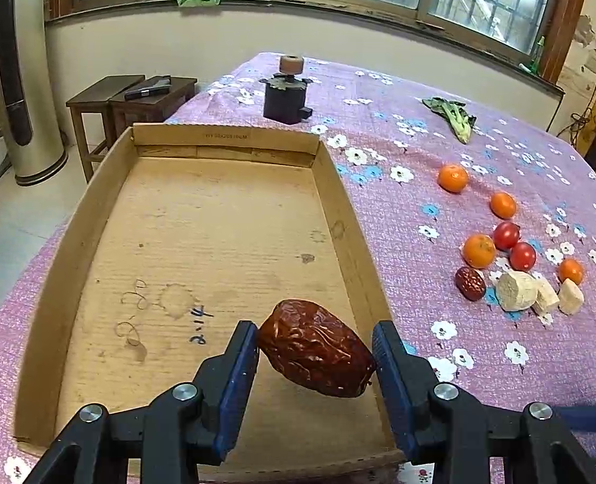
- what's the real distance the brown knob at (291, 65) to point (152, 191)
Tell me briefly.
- My estimate is 0.255 m.
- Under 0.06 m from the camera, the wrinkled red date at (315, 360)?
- no
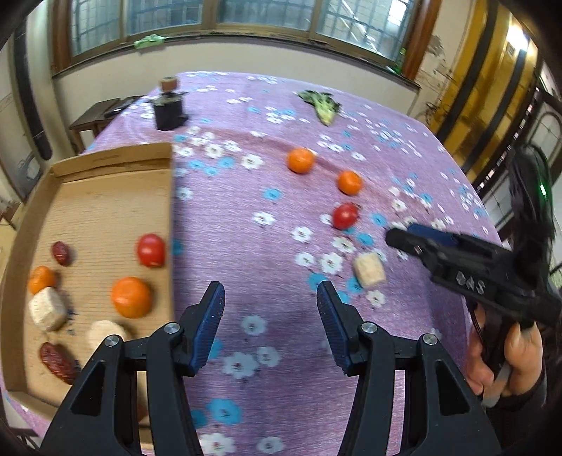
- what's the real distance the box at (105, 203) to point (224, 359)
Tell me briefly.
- My estimate is 0.218 m.
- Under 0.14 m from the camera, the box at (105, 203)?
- no
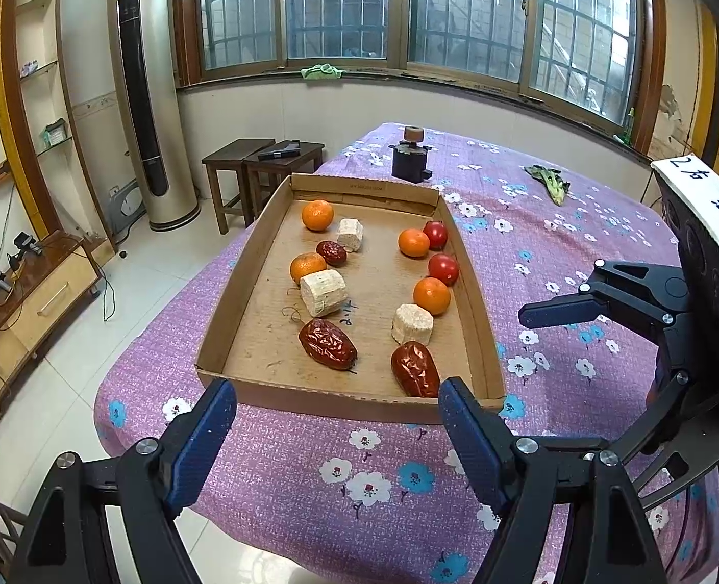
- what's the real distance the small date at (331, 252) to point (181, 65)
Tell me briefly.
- My estimate is 2.045 m.
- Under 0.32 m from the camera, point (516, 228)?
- no
